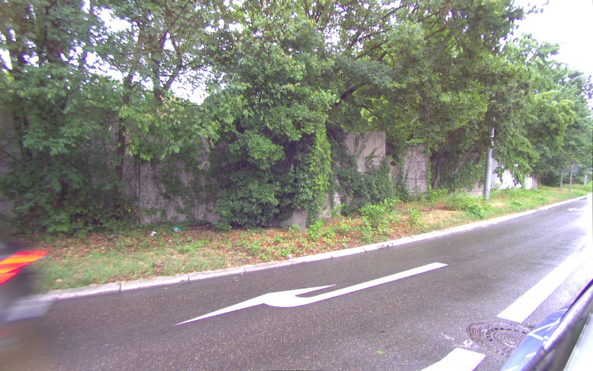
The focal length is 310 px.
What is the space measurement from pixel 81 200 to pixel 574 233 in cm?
1338

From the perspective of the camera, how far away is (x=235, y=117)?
7294 millimetres

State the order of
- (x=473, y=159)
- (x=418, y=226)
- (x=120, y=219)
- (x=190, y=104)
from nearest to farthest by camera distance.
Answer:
(x=190, y=104)
(x=120, y=219)
(x=418, y=226)
(x=473, y=159)

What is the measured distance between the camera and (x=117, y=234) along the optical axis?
733cm

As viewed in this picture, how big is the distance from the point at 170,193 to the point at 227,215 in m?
2.63

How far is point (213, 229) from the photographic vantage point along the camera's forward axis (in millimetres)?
8061

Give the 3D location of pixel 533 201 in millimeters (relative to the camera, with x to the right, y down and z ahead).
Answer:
(15027, 1140, 19088)

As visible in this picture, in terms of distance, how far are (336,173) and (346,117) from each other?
2.10 m

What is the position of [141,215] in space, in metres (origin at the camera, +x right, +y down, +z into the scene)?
(-4.24, 0.90, 8.63)

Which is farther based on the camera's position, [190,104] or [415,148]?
[415,148]

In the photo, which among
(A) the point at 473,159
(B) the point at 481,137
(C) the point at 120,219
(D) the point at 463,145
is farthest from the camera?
(A) the point at 473,159

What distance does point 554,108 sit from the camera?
23.2 meters

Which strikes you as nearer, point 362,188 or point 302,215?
point 302,215

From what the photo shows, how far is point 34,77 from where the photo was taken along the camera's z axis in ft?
14.8

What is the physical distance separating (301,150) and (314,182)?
1.01 meters

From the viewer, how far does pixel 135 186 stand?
855 cm

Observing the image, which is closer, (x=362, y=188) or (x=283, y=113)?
(x=283, y=113)

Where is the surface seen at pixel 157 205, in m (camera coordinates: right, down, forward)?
(-3.97, 0.66, 9.02)

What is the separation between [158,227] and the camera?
26.8 ft

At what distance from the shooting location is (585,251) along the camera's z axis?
6700 mm

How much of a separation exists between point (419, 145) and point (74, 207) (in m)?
14.4

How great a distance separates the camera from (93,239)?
679 cm

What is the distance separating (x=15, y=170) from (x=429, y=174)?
750 inches
